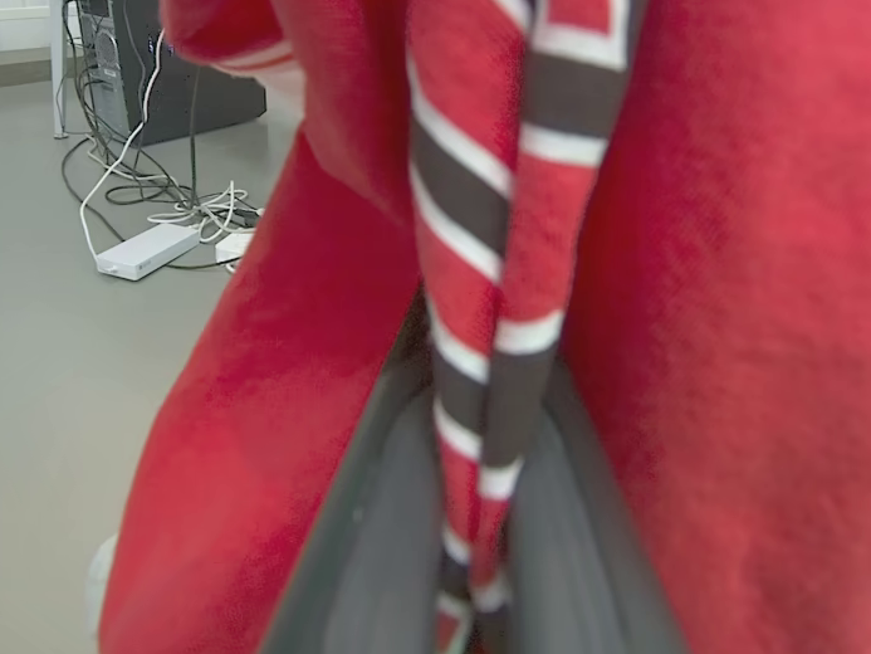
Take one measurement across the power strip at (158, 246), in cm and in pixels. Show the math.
Physical span: about 19.5 cm
Endpoints: (104, 274), (194, 229)
Span in pixels = sqrt((194 - 104)^2 + (274 - 229)^2) = 101 px
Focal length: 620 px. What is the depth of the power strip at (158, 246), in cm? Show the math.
Depth = focal length * physical span / span in pixels = 620 * 19.5 / 101 = 119.7 cm
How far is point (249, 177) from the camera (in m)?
1.703
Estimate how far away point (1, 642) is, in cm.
57.6
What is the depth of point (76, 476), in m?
0.762
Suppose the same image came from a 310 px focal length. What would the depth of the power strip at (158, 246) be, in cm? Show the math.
Depth = focal length * physical span / span in pixels = 310 * 19.5 / 101 = 59.9 cm
